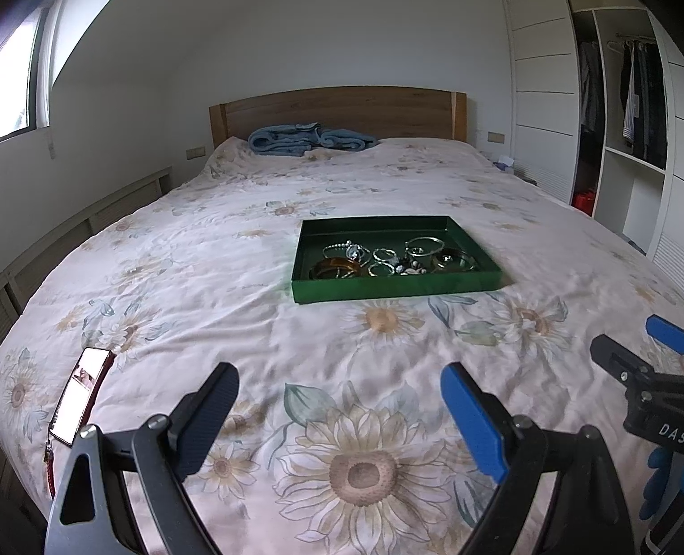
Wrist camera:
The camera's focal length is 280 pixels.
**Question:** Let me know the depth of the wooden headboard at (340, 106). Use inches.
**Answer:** 64.2 in, roughly.

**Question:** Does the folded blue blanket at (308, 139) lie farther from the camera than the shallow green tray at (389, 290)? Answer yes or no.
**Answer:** Yes.

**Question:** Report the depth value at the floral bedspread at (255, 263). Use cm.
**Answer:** Roughly 45.9 cm from the viewpoint.

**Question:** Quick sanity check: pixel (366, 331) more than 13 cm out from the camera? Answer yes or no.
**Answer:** Yes.

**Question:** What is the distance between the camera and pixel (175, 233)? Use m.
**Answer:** 0.639 m or so.

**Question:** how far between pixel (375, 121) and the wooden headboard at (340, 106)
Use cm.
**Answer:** The distance is about 26.0 cm.

